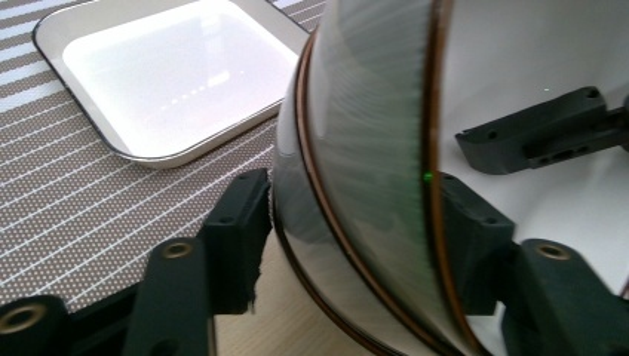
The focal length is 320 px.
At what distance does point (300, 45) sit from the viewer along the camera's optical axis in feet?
0.776

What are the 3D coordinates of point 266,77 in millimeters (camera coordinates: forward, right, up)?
(228, -34, 71)

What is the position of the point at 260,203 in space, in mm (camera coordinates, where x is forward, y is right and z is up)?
(86, -14, -7)

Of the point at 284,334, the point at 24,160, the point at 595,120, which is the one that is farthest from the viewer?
the point at 24,160

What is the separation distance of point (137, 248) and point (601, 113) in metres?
0.183

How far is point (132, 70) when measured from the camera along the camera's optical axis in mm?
215

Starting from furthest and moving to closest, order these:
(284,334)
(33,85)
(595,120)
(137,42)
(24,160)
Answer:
1. (137,42)
2. (33,85)
3. (24,160)
4. (284,334)
5. (595,120)

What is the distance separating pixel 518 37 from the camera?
12.2 cm

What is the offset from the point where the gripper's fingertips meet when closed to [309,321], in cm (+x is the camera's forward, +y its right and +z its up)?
(3.5, -1.2, -5.8)

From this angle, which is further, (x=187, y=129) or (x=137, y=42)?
(x=137, y=42)

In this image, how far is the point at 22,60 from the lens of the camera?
210 mm

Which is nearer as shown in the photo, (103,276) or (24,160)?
(103,276)

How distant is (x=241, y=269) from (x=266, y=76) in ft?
0.599

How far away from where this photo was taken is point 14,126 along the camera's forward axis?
7.17 inches

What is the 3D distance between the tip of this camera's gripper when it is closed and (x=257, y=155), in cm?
9.4

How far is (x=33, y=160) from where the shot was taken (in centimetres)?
17.3

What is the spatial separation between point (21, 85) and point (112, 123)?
6.8 centimetres

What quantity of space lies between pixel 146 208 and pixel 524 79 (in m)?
0.186

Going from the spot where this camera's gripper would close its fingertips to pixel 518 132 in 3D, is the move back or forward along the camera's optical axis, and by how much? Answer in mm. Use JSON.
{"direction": "back", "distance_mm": 26}

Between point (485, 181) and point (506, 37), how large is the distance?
5.5 centimetres

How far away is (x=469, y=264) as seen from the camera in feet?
0.223

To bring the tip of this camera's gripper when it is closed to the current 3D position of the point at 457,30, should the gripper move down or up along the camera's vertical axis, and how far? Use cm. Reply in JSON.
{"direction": "up", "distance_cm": 6.2}

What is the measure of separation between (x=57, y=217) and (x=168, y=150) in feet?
0.204

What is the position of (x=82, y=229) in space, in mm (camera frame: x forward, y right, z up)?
(157, -114, -25)

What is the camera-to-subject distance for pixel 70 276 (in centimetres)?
14.5

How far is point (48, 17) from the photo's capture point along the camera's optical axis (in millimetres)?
205

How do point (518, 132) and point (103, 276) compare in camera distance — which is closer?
point (518, 132)
